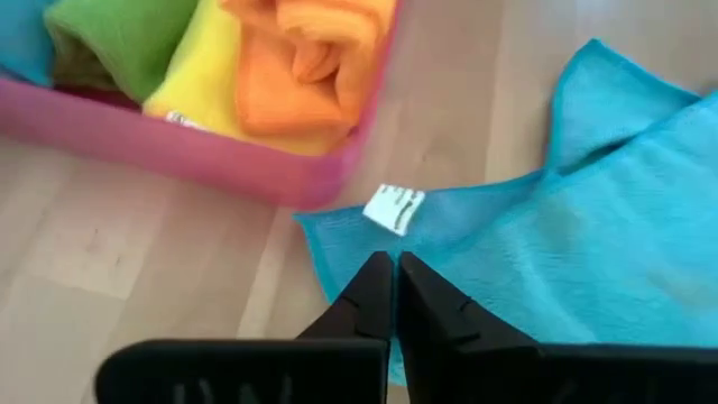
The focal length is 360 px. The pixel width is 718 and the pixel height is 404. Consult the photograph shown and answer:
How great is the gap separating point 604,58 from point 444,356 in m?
0.24

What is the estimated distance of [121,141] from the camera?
15.3 cm

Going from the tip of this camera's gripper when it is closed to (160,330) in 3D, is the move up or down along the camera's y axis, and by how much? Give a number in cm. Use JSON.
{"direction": "down", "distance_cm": 3.2}

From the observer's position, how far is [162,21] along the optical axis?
0.510 feet

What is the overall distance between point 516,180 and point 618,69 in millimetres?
111

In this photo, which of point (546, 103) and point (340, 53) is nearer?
point (340, 53)

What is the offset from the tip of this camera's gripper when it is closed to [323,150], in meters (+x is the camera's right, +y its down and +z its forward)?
(-0.027, -0.042, 0.045)

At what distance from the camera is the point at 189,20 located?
0.16 metres

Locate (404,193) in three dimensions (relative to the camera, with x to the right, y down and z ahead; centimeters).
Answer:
(1.9, -0.6, 16.8)

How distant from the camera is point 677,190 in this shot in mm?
168

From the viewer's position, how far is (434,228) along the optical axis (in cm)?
17.0

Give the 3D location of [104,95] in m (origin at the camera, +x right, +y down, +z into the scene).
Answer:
(-0.124, -0.053, 0.172)

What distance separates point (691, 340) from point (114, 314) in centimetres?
22.5

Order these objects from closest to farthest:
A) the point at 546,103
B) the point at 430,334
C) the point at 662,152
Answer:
the point at 430,334 → the point at 662,152 → the point at 546,103

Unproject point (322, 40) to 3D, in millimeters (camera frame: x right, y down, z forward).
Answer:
(-14, -59, 129)

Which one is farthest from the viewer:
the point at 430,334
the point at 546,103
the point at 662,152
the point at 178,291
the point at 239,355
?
the point at 546,103

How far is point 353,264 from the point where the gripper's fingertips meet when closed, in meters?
0.06

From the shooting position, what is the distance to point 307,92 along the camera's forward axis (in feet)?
0.48

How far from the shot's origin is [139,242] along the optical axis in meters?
0.16

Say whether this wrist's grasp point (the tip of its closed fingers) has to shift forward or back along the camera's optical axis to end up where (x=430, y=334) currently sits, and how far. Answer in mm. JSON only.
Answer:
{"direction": "back", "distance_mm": 39}

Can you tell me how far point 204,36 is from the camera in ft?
0.51

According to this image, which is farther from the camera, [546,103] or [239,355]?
[546,103]

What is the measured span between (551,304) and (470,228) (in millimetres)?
48

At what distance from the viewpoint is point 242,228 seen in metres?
0.17

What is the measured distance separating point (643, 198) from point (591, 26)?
0.14m

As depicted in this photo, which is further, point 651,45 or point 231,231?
point 651,45

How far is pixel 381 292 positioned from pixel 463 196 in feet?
0.38
